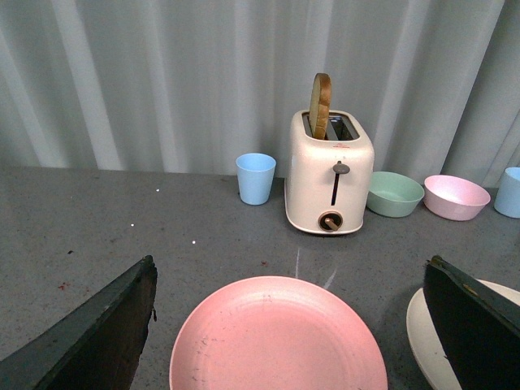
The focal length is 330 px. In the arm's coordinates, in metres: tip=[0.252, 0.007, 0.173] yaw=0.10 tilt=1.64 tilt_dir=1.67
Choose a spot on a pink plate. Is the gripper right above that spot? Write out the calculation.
Pink plate: pixel (276, 336)
Spot straight below the gripper: below the image
Error right in the image ≈ 0.019 m
Error up in the image ≈ 0.201 m
Image right, in the arm's axes = (cos(yaw), sin(yaw)) = (cos(0.10), sin(0.10)) = (0.995, 0.100)
Image up, in the arm's axes = (-sin(yaw), cos(yaw)) = (-0.100, 0.995)
Move = error right × image right + error up × image up = 0.019 × (0.995, 0.100) + 0.201 × (-0.100, 0.995) = (-0.001, 0.202) m
Goal = tip + move = (0.252, 0.007) + (-0.001, 0.202) = (0.251, 0.209) m
Length of the move = √((-0.001)² + 0.202²) = 0.202 m
Lined up (within 0.02 m)? 0.202 ≥ 0.02, so no
